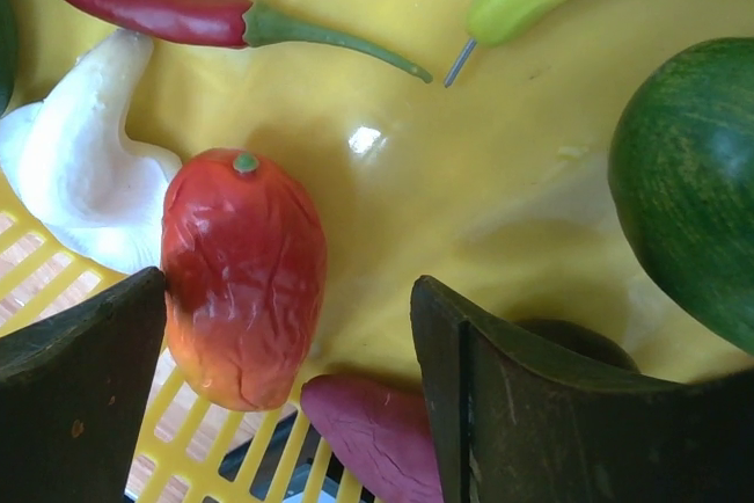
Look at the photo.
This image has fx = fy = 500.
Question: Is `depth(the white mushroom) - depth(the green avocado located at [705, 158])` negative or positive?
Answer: positive

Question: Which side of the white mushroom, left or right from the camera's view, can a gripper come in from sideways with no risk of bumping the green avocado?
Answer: left

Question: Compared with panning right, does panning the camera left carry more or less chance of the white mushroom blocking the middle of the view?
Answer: more

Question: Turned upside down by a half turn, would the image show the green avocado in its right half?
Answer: no

